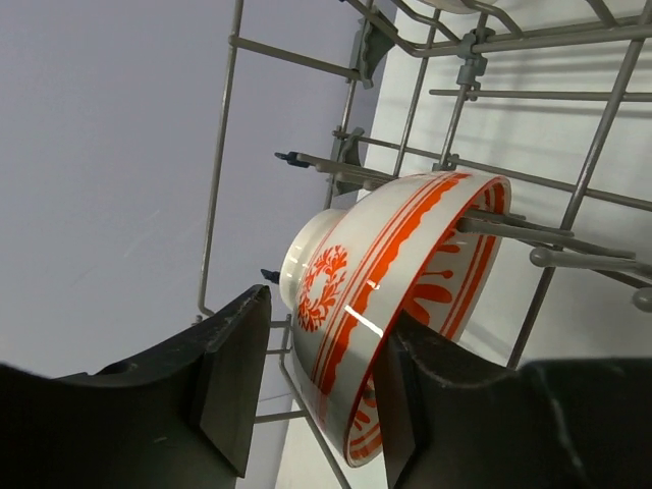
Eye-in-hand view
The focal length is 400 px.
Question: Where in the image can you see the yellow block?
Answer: I can't find the yellow block in this picture.

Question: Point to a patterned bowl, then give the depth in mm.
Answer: (408,246), 107 mm

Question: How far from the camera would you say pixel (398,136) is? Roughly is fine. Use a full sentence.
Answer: The range from the camera to pixel (398,136) is 348 mm.

